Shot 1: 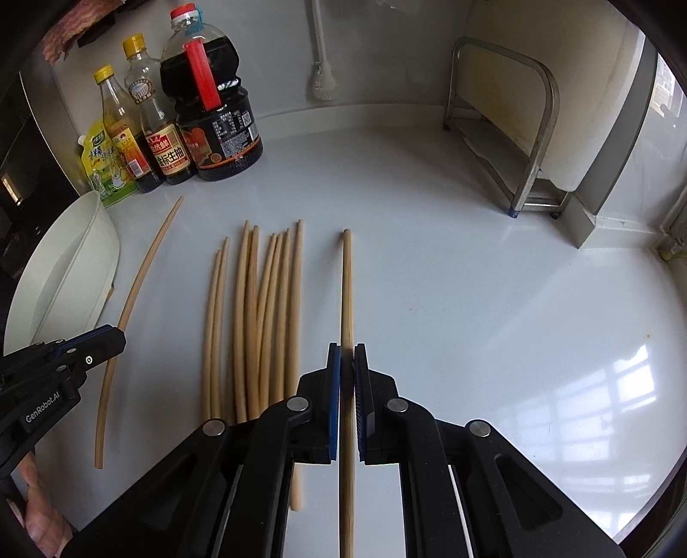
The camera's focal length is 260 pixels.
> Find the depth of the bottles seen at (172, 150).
Roughly 27.5 cm.
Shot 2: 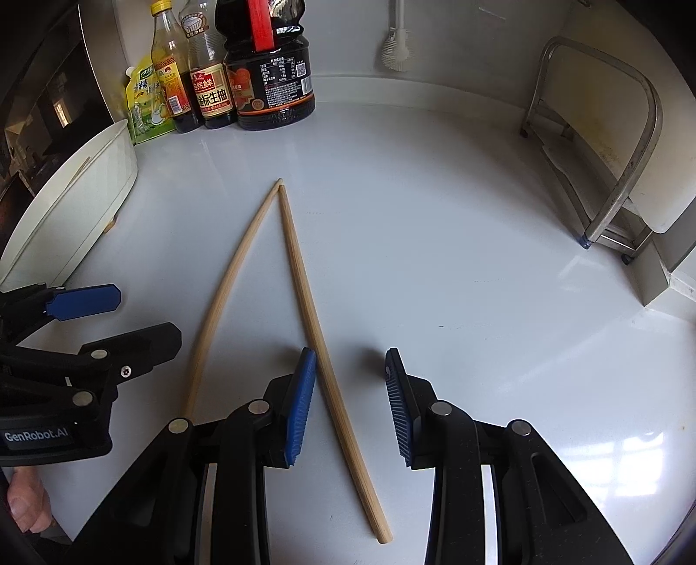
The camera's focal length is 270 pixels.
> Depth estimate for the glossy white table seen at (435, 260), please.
Roughly 16.0 cm.
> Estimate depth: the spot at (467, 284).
Roughly 15.1 cm.
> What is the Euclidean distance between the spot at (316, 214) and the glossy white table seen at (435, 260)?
Roughly 8.8 cm.
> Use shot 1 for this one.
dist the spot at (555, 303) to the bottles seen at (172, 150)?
Roughly 49.3 cm.
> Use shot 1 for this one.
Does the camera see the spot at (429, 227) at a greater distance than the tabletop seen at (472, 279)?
Yes.
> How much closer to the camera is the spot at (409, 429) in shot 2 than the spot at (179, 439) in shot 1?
7.5 cm.
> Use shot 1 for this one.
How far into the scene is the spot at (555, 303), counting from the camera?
Roughly 18.3 cm.
